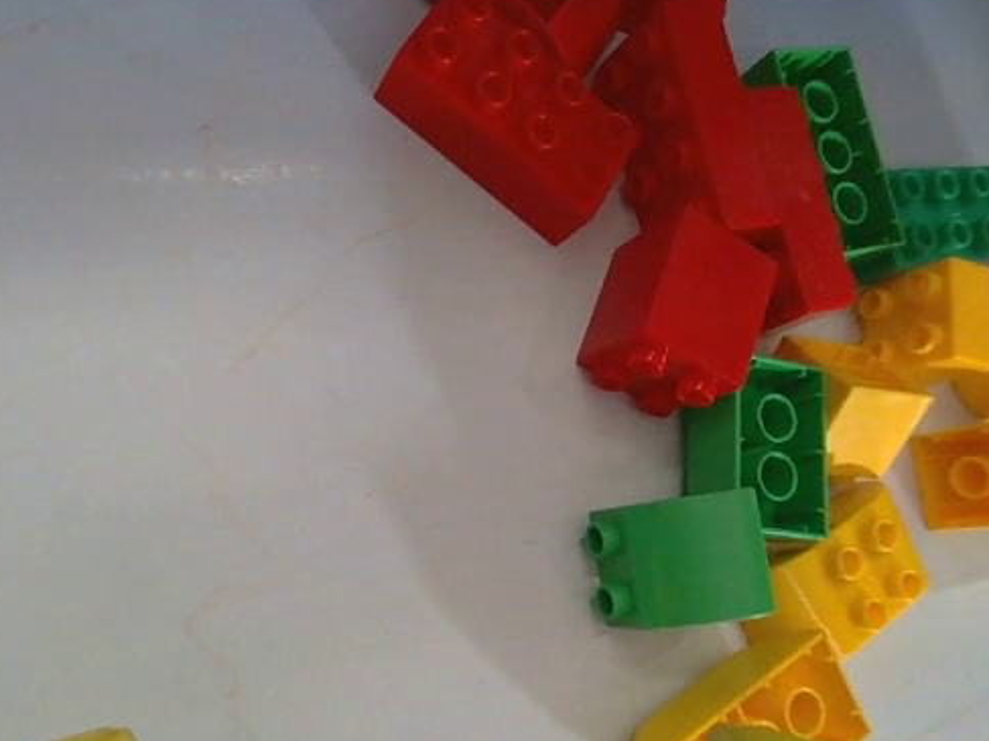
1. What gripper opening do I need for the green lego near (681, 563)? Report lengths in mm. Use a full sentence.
The span of the green lego near (681, 563) from edge to edge is 41 millimetres.
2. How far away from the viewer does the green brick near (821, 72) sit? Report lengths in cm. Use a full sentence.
The green brick near (821, 72) has a depth from the camera of 24.5 centimetres.
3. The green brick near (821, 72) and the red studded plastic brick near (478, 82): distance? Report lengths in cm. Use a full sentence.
The red studded plastic brick near (478, 82) lies at a distance from the green brick near (821, 72) of about 12.5 centimetres.
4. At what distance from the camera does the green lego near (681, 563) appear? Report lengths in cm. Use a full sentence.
The green lego near (681, 563) appears at a camera distance of 19.4 centimetres.
